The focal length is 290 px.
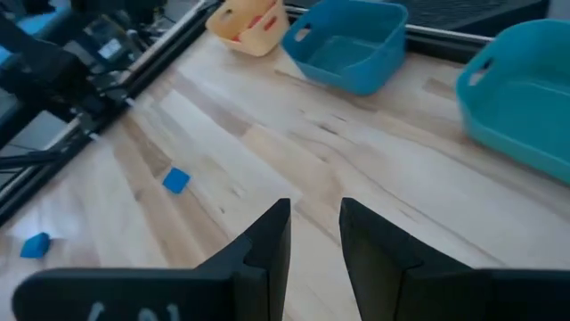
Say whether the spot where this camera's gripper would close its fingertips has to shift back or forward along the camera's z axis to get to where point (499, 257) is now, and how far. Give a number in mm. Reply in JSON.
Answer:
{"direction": "forward", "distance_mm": 110}

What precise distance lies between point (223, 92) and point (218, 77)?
5.8 centimetres

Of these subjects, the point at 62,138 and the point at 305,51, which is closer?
the point at 305,51

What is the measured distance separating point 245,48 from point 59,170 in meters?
0.50

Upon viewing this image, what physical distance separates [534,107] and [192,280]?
33.5cm

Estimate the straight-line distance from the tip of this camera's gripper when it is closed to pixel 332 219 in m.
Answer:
0.19

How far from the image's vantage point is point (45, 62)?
1.754 feet

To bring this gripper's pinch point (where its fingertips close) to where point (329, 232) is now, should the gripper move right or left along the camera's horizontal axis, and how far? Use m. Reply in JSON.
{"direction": "right", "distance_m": 0.029}

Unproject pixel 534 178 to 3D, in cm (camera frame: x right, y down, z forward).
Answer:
(20.2, 1.3, 23.6)

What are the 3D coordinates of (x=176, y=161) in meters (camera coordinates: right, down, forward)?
(-0.181, -0.002, 0.463)

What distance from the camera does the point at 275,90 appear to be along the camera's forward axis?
0.45m

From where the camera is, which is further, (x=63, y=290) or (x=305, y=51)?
(x=305, y=51)

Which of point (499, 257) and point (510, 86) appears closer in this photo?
point (499, 257)

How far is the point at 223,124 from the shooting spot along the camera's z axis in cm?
46.3

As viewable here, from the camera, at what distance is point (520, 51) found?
0.847ft

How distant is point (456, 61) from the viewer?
33.0 centimetres

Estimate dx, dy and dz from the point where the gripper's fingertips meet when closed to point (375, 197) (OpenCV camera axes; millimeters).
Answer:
(75, 16, 178)

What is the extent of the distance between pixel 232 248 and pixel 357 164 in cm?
26.5

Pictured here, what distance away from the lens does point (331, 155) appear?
1.112ft

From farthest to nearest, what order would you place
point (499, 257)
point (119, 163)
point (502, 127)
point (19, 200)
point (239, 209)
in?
point (19, 200), point (119, 163), point (239, 209), point (502, 127), point (499, 257)

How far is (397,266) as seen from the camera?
61mm

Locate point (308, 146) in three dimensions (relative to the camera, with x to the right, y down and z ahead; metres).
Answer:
(0.023, -0.020, 0.361)

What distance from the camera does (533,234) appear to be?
217mm

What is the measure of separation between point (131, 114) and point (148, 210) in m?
0.30

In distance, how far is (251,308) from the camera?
46 mm

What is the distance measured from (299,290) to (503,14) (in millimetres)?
798

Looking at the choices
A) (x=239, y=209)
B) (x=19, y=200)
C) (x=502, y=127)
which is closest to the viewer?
(x=502, y=127)
